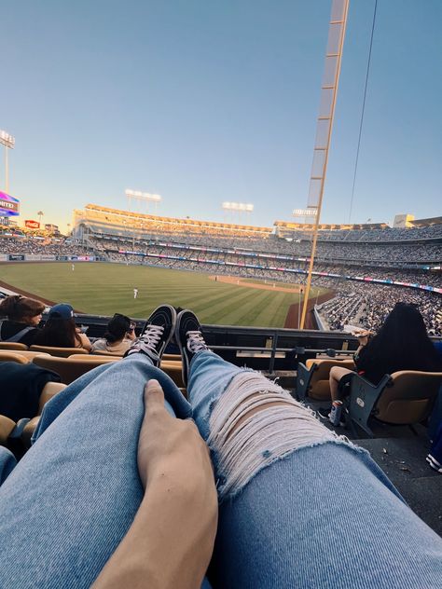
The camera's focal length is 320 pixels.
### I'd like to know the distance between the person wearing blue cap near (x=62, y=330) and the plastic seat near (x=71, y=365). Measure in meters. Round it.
0.8

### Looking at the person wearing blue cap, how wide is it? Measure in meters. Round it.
0.4

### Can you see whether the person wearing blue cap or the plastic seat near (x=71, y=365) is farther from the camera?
person wearing blue cap

